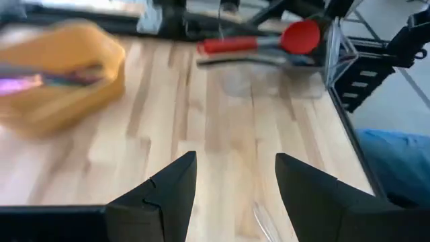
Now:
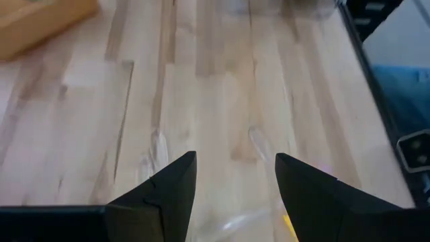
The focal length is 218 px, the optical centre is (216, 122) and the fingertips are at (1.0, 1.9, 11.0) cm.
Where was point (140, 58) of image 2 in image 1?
[156, 136]
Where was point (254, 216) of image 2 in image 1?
out of view
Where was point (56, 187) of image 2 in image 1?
out of view
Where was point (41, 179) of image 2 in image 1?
out of view
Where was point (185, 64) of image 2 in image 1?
[196, 141]
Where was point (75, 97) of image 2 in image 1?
[97, 172]
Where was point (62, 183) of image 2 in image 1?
out of view
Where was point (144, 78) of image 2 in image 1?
[159, 155]
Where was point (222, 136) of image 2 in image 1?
[228, 212]
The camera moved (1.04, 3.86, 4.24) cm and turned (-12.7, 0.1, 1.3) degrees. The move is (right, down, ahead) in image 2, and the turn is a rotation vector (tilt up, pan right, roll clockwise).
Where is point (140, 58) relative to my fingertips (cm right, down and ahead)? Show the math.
In image 1: (156, 136)
Lens distortion: small
With the camera's turn undone = (156, 136) rotated by (12.7, -0.1, -1.3) degrees = (155, 89)
Disparity in y = 89 − 58 = 31 px
Pixels from centre = 89 − 122 = -33 px
Depth = (focal length × move down − pixels from centre × move ahead) / disparity = (218 × 3.86 − (-33) × 4.24) / 31 = (841.48 − (-139.92)) / 31 = 981.4 / 31 = 31.7 cm
Right of the camera ≈ -11.2 cm
Down from the camera ≈ -9.3 cm
Offset = (right, down, depth) − fingertips = (-11.2, -9.3, 31.7) − (1.0, 1.9, 11.0) = (-12.2, -11.2, 20.7) cm
Between the fingers? no
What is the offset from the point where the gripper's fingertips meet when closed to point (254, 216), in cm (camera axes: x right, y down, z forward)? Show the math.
In image 1: out of view, so can't triangulate
Estimated depth ≈ 24.4 cm
Right of the camera = (x − centre x) × depth / focal length = (254 − 216) × 24.4 / 218 = 4.3 cm
Down from the camera = (y − centre y) × depth / focal length = (216 − 122) × 24.4 / 218 = 10.5 cm
Offset = (right, down, depth) − fingertips = (4.3, 10.5, 24.4) − (1.0, 1.9, 11.0) = (3.3, 8.6, 13.4) cm
Between the fingers? no
